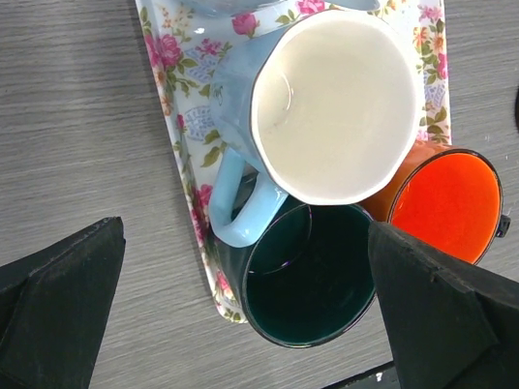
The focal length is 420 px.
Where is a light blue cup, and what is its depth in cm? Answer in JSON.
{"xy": [316, 102], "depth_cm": 24.7}
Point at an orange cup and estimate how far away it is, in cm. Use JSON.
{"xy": [438, 202], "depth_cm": 28.4}
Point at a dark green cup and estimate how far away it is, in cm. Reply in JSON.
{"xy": [298, 276], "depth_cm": 29.7}
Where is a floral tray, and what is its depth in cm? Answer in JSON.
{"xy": [190, 39], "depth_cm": 25.9}
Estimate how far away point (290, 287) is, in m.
0.290
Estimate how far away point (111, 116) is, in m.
0.256
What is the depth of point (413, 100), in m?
0.189
